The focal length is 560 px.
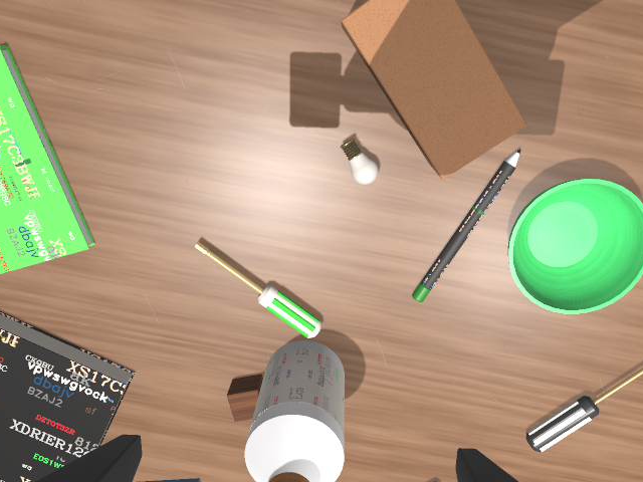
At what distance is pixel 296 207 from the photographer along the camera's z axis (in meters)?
0.430

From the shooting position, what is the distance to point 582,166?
41.1 centimetres

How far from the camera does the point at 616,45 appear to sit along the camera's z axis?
385 millimetres

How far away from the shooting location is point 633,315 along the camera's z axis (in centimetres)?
44.6

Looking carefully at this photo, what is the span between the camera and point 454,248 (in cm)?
42.4

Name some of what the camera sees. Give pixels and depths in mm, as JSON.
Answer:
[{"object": "box", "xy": [435, 77], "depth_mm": 335}, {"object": "bulb", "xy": [360, 164], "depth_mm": 400}, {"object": "bowl", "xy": [580, 245], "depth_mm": 426}, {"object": "screwdriver", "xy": [273, 300], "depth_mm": 436}, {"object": "block", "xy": [244, 397], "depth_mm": 454}, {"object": "pen", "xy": [466, 227], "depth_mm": 419}]

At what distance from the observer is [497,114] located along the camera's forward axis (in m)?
0.340

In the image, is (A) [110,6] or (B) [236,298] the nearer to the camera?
(A) [110,6]

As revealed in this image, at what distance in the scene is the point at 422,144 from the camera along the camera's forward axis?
0.348 m

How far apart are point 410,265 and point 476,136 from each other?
13.1 cm

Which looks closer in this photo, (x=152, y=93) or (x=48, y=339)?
(x=152, y=93)

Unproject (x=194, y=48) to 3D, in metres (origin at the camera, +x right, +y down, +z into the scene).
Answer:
(-0.090, -0.137, 0.398)

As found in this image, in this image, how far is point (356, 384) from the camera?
0.476m

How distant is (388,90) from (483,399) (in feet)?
0.929

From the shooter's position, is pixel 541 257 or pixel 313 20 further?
pixel 541 257

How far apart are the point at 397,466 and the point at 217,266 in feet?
0.798

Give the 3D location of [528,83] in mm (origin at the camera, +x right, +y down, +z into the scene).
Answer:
(149, -113, 395)

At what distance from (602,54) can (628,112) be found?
0.047m
